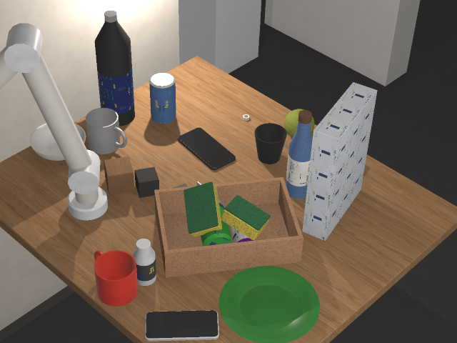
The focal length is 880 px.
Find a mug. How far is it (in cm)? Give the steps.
Location: (104, 131)
Edge pixels: (95, 109), (111, 152)
Size in the image = √((111 - 95)² + (152 - 109)²) = 46 px
Real size ≈ 11.5 cm
Distance = focal length · real size / size in the image = 880 · 11.5 / 46 = 220.0 cm
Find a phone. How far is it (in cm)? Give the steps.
Location: (181, 325)
Edge pixels: (144, 326), (217, 324)
Size in the image = √((217 - 144)² + (326 - 324)²) = 73 px
Real size ≈ 14.8 cm
Distance = focal length · real size / size in the image = 880 · 14.8 / 73 = 178.4 cm
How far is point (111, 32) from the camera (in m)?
2.115
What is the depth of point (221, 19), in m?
3.440
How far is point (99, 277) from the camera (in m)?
1.783
